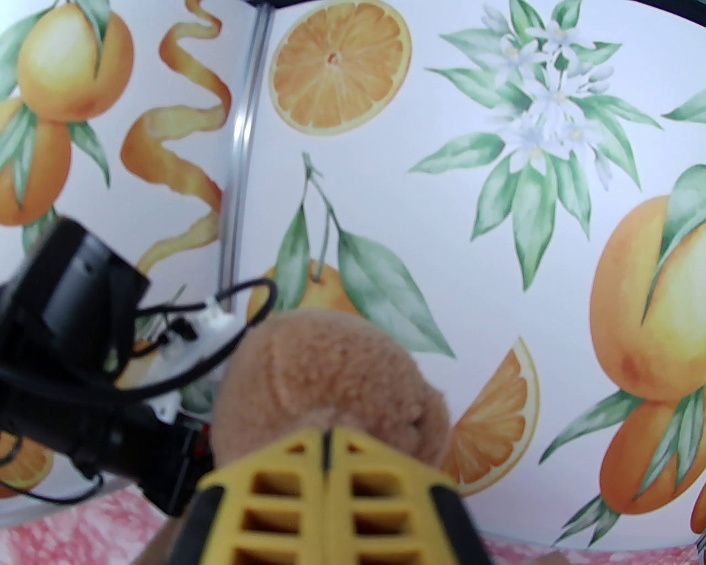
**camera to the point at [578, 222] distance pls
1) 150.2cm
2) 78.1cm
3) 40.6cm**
3

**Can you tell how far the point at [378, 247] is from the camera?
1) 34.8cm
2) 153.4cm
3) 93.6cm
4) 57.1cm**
4

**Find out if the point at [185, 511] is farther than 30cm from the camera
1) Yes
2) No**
2

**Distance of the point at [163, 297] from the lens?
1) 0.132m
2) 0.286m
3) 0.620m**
3

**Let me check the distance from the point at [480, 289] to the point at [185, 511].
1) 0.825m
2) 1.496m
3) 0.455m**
3

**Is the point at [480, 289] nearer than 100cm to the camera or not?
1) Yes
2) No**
1

